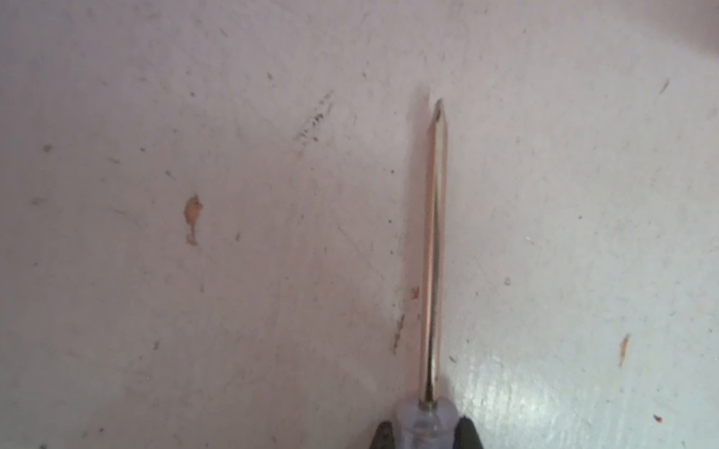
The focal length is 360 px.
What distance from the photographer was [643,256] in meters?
0.091

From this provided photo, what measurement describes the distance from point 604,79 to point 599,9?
1.7cm

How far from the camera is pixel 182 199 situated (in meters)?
0.092

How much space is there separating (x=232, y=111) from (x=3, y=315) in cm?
6.6

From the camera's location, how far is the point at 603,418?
94 mm

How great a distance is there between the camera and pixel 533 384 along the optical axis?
0.094 metres

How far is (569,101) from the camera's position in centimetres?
8.9

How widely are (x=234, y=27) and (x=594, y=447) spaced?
0.144 meters

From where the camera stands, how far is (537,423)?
95 mm

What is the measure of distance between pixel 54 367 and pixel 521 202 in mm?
119

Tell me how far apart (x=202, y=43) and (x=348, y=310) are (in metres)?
0.067

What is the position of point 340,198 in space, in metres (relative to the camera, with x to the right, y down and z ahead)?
(-0.004, -0.006, 0.091)

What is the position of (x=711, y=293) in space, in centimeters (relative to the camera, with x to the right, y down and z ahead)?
(10.7, 1.9, 9.1)

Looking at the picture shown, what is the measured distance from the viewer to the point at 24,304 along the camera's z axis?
0.094 metres

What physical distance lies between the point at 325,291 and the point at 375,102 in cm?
4.6

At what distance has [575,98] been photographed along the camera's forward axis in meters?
0.089

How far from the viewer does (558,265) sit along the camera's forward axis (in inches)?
3.60

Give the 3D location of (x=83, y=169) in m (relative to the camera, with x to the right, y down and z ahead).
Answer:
(-0.060, -0.011, 0.092)
